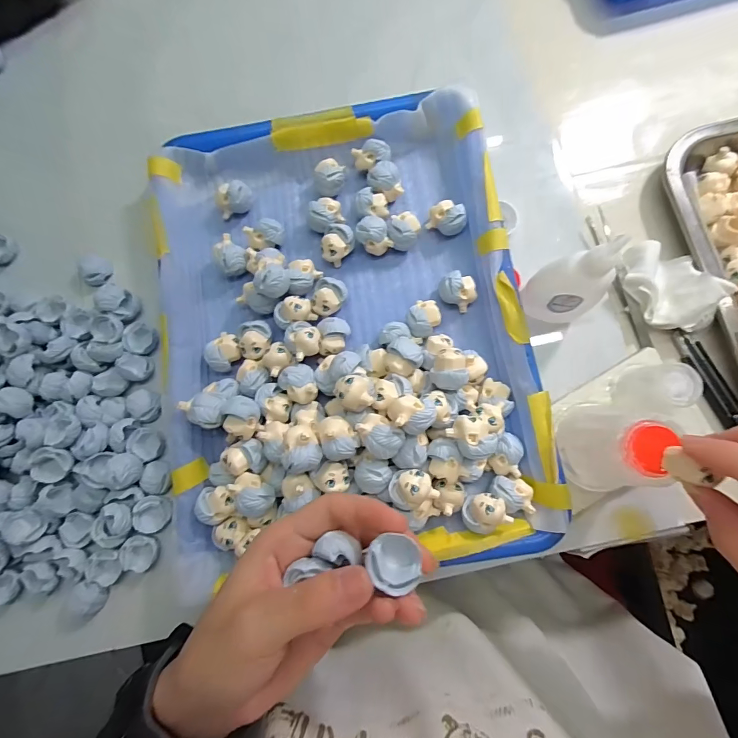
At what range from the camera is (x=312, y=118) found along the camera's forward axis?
11.60 inches

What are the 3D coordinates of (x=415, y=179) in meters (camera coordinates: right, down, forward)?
(0.037, -0.152, 0.310)

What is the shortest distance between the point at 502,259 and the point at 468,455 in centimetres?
13.7

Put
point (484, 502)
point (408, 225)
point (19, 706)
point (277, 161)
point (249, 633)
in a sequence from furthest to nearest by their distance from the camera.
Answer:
point (19, 706), point (277, 161), point (408, 225), point (484, 502), point (249, 633)

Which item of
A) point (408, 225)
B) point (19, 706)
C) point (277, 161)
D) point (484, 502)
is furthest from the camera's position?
point (19, 706)

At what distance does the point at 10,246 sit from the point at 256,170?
0.21 metres

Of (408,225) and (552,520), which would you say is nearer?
(552,520)

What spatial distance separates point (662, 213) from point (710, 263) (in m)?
0.05

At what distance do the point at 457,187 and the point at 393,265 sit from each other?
0.08 m

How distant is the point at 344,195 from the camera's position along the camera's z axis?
12.16 inches

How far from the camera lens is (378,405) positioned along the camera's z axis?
239mm

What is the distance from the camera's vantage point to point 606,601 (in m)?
0.36

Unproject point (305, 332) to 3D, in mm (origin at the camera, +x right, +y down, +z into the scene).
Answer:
(-43, -24, 261)

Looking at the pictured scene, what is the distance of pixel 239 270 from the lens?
11.50 inches

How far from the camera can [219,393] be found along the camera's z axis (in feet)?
0.86

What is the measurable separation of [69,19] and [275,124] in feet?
0.84

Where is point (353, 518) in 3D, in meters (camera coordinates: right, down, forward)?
(-0.007, 0.069, 0.178)

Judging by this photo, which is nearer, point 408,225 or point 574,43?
point 408,225

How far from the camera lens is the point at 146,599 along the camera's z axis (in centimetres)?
27.2

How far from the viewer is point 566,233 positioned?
30.5 cm

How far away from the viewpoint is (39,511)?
26.1 centimetres

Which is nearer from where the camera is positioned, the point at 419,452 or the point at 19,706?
the point at 419,452

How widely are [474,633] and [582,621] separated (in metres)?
0.16
